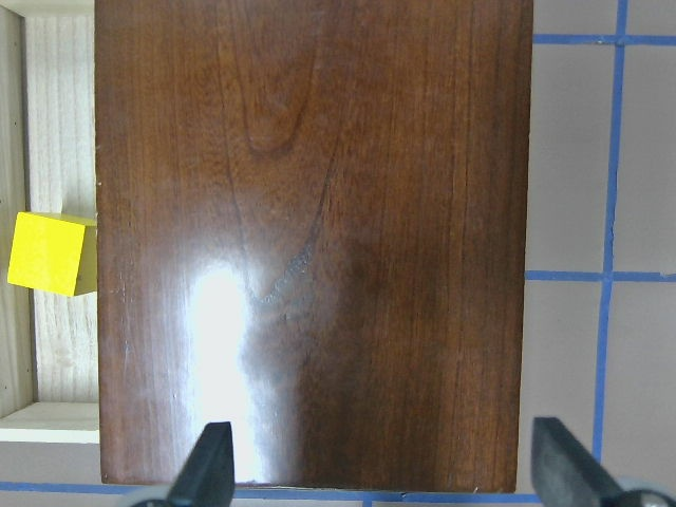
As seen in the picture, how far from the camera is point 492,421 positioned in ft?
0.981

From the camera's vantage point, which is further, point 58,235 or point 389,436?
point 58,235

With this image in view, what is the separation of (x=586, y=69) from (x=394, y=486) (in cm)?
43.9

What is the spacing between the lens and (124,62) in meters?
0.289

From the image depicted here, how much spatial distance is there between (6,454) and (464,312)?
529 mm

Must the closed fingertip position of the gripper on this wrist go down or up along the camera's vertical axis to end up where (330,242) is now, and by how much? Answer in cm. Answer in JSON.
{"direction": "up", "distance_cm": 6.5}

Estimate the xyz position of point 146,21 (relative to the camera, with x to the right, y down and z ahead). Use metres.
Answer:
(-0.114, -0.138, 0.287)

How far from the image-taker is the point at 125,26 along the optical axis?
28.8 cm

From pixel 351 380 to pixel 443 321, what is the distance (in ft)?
0.218

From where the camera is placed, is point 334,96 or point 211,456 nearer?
point 211,456

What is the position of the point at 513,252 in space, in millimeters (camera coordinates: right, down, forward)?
(103, -2, 293)

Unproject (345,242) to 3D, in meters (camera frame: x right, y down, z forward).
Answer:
(0.003, -0.008, 0.294)

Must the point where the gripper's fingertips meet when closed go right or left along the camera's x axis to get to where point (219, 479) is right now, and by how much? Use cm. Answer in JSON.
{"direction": "left", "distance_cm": 4.5}

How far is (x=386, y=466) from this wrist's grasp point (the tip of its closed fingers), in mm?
160

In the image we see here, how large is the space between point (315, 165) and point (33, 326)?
27.7cm

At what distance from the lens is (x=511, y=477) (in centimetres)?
30.1

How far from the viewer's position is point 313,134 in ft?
0.951

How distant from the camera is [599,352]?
0.513m

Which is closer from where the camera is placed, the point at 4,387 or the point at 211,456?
the point at 211,456

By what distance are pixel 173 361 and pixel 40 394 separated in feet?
0.595

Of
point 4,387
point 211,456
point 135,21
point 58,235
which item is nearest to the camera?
point 211,456

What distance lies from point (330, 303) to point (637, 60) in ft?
1.405

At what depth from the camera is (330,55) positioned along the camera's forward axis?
28.7 centimetres

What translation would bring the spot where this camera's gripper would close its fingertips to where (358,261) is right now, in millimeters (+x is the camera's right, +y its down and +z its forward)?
(-2, -54, 134)

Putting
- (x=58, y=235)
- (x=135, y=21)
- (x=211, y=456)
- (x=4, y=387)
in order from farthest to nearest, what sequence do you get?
(x=4, y=387)
(x=58, y=235)
(x=135, y=21)
(x=211, y=456)

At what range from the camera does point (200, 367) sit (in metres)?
0.299

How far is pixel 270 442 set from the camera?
11.86 inches
